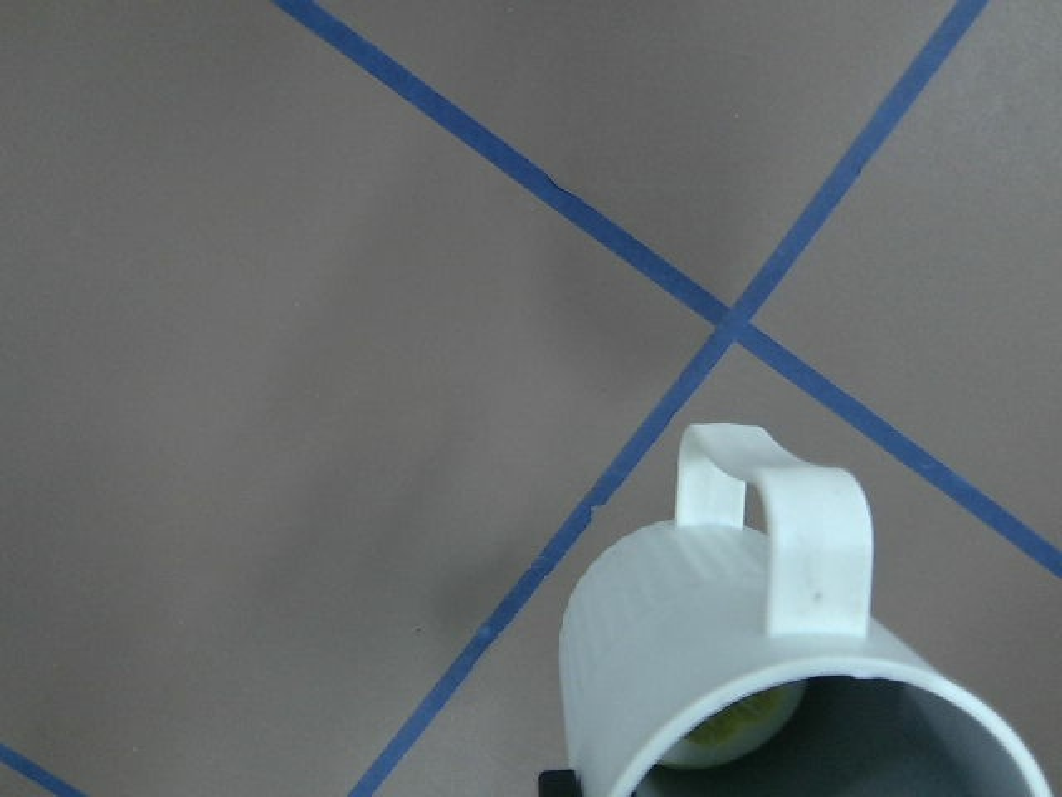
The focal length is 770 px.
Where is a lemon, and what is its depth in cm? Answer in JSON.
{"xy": [750, 721], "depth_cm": 20.4}
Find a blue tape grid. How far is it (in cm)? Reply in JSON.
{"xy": [732, 322], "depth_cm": 33.2}
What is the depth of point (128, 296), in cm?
34.1
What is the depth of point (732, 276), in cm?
32.7
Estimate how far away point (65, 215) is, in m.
0.34
